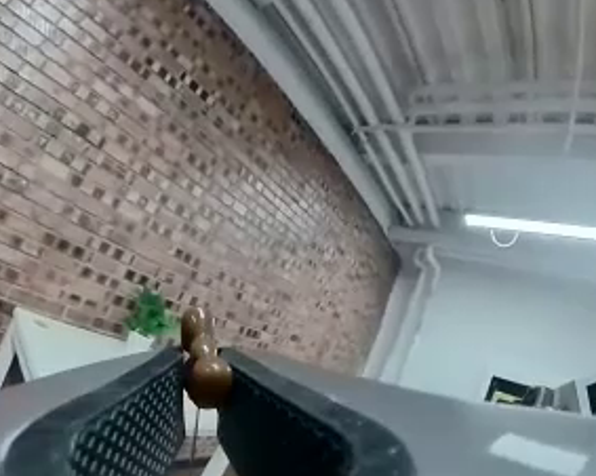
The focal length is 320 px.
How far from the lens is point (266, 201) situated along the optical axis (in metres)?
1.833

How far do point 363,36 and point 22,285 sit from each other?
6.154 feet

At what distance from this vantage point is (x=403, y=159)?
8.318 feet

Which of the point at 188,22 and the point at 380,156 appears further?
the point at 380,156

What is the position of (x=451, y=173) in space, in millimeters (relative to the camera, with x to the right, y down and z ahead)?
(1513, -585, 3122)

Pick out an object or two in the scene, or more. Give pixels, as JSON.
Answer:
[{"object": "spoon", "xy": [205, 367]}]

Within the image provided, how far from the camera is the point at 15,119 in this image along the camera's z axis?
70.6cm

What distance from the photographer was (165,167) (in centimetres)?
123.7

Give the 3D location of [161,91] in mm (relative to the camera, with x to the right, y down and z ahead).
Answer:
(-544, -615, 1149)

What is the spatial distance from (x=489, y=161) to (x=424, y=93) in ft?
2.162

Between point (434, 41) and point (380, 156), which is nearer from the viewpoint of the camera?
point (434, 41)

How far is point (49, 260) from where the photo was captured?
90.0cm

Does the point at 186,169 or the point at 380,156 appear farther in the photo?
the point at 380,156

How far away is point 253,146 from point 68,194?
1013mm

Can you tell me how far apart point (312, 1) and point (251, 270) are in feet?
4.830

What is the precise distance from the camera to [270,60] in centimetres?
166.7

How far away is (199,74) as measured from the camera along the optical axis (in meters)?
1.293

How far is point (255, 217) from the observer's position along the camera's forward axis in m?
1.783
